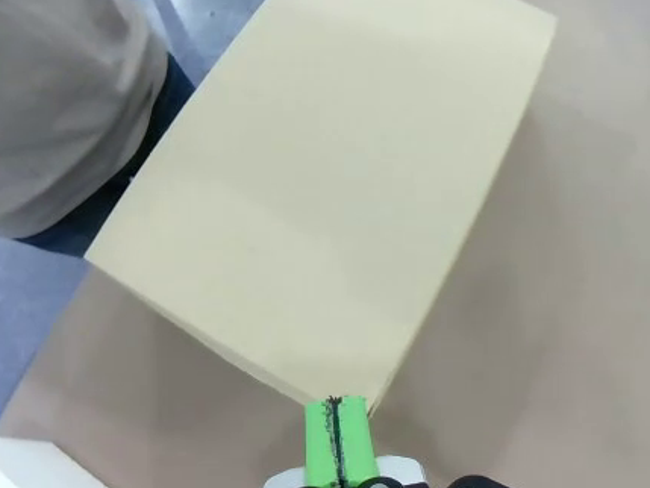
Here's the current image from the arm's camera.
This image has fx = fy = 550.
Comparing how far the spot at pixel column 411, row 190 and the spot at pixel column 608, row 0 are from the camera, the farther is the spot at pixel column 608, row 0.
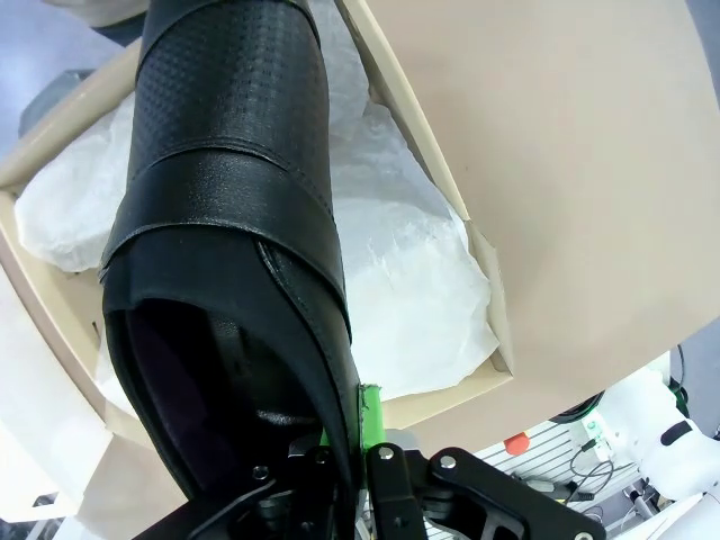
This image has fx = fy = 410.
Comparing how far the spot at pixel column 48, row 350 and the shoe @ column 226, row 215 are from the camera, the farther is the spot at pixel column 48, row 350.
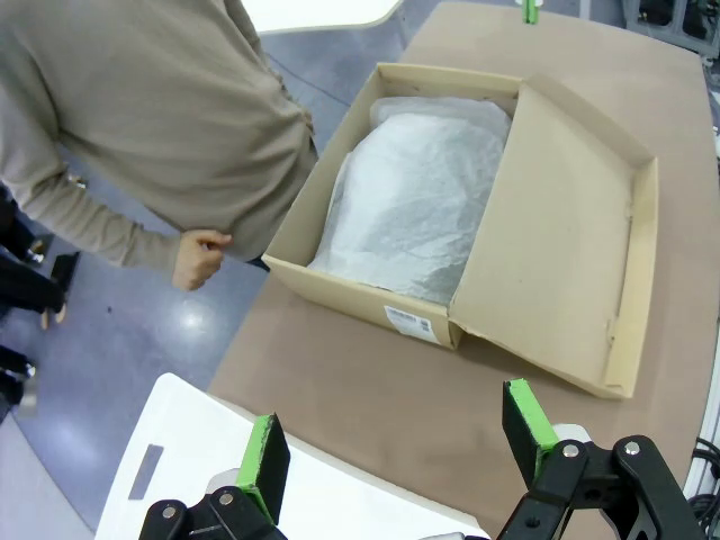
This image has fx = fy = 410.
Comparing how far the spot at pixel column 604, row 120 and the spot at pixel column 235, row 142 are from the camera, the farther is the spot at pixel column 235, row 142.
